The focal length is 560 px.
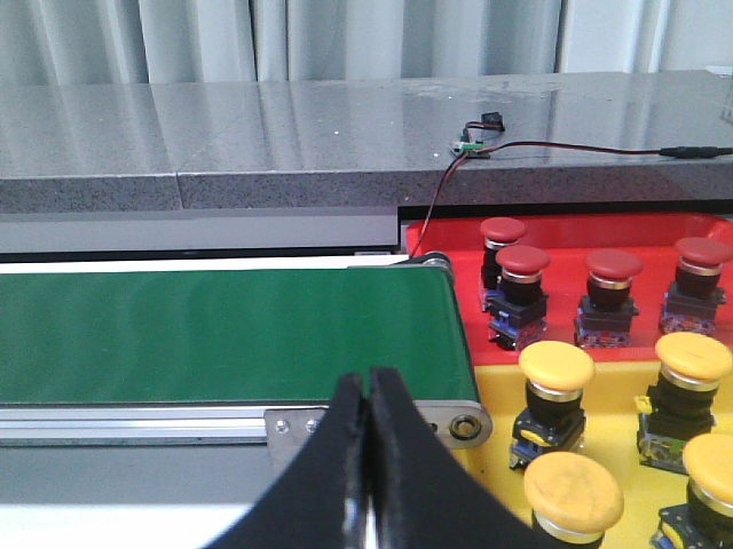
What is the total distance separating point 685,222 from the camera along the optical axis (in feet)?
1.897

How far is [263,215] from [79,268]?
205mm

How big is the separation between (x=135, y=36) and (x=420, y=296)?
1.111 meters

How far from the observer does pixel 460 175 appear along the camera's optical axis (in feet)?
1.826

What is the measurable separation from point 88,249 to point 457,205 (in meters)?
0.401

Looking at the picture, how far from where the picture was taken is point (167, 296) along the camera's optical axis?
39.1 centimetres

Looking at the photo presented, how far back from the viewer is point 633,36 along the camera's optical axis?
1111mm

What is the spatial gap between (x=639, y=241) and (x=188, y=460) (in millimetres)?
485

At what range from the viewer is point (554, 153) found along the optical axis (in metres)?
0.583

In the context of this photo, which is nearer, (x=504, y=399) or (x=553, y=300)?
(x=504, y=399)

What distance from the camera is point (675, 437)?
0.316m

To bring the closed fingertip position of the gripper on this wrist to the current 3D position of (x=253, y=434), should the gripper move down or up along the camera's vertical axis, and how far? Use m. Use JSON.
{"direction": "down", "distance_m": 0.058}

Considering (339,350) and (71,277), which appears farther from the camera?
(71,277)

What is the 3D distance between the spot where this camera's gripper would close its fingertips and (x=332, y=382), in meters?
0.190

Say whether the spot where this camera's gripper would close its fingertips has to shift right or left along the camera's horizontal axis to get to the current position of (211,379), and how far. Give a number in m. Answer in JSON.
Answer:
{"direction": "left", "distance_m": 0.085}

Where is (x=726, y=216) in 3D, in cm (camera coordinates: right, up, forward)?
(36.9, 4.5, 57.7)

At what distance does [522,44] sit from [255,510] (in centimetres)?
131.6

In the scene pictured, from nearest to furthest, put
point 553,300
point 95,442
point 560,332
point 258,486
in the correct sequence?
point 95,442 < point 258,486 < point 560,332 < point 553,300

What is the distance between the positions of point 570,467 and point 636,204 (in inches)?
16.37

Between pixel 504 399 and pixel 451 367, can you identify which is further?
pixel 504 399

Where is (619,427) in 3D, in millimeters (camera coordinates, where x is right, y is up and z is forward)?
(163, -106, 362)

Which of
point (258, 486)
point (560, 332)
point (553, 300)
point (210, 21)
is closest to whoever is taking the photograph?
point (258, 486)

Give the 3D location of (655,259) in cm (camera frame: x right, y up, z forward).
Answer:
(29.2, 0.2, 56.6)

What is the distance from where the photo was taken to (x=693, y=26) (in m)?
1.100

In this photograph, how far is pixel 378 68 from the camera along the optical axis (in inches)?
49.95

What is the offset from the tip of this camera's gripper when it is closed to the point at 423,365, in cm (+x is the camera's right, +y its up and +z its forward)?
(3.1, -2.6, 19.7)

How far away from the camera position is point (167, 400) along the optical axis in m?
0.293
